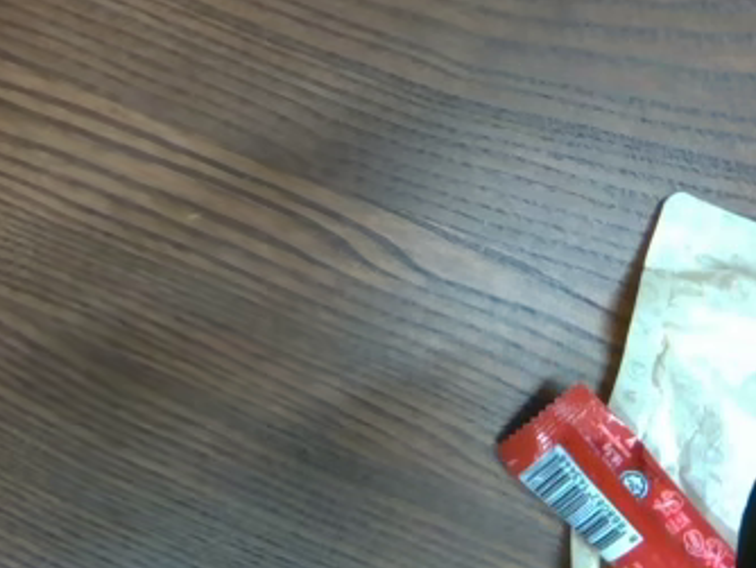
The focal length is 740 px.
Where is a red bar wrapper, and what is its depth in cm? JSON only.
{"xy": [578, 458], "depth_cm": 20.6}
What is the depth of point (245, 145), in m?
0.228
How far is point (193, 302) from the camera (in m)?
0.226
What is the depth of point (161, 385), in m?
0.224
